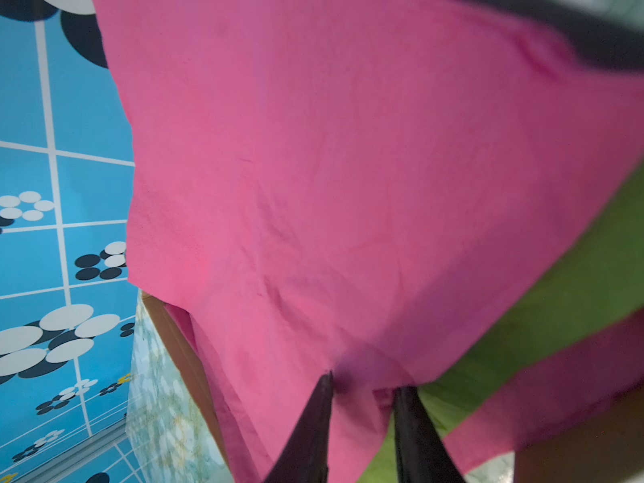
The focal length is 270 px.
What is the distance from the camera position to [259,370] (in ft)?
0.473

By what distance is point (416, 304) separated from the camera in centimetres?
7.8

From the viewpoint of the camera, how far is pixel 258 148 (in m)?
0.109

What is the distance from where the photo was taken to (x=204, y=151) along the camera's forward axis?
0.443 ft

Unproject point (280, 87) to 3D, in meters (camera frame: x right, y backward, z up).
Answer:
(-0.013, -0.094, 0.049)

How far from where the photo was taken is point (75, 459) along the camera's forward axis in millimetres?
761

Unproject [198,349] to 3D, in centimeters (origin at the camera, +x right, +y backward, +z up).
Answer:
(-8.8, -21.5, -7.4)

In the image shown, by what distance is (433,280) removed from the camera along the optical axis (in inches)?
2.88

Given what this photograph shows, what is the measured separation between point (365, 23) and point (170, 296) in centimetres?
19.9

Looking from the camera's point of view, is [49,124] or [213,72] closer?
[213,72]

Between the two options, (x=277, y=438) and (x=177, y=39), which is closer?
(x=177, y=39)

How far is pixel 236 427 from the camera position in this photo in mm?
184

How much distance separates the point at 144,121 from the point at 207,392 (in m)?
0.161

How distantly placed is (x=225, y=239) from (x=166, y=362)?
0.368 m

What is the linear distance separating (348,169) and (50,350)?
621 mm

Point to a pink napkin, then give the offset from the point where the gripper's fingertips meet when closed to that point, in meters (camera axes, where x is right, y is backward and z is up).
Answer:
[351,188], offset (-0.004, 0.011, 0.064)

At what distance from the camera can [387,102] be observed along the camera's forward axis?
70mm

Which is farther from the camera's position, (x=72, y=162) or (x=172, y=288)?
(x=72, y=162)
